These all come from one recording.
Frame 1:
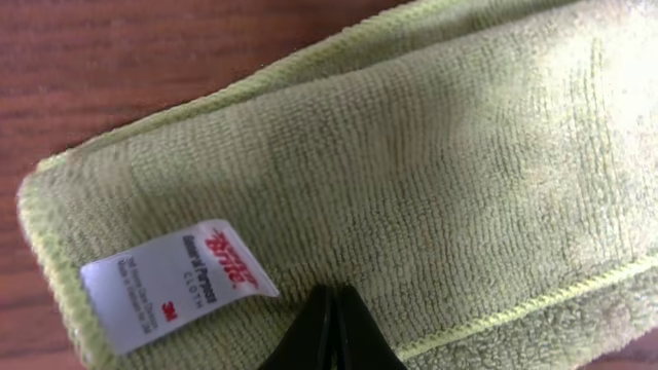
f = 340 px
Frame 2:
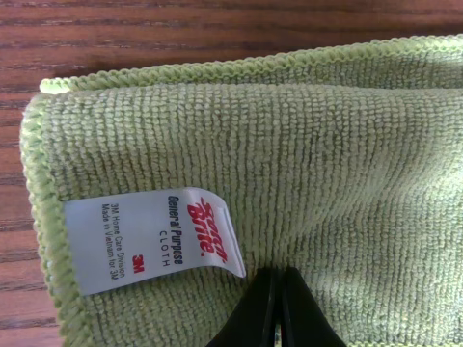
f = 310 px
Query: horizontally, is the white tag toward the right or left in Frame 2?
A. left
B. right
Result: A
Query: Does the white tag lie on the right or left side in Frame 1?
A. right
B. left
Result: B
